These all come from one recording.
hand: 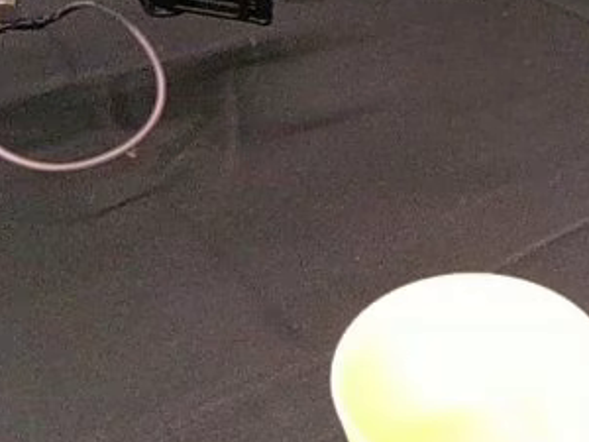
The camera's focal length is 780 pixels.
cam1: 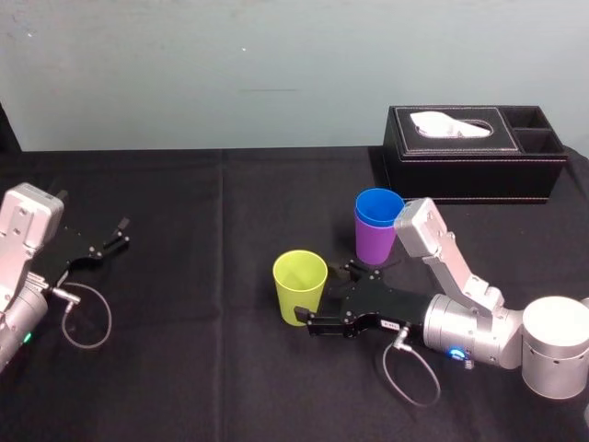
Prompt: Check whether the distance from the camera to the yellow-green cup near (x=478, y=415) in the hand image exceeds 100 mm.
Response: Yes.

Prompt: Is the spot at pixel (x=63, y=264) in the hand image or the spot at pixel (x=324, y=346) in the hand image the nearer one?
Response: spot at pixel (x=324, y=346) in the hand image

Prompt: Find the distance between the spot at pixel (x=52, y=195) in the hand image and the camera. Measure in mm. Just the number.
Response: 402

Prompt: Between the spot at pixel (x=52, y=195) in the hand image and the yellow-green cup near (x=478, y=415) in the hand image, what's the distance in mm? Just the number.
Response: 273

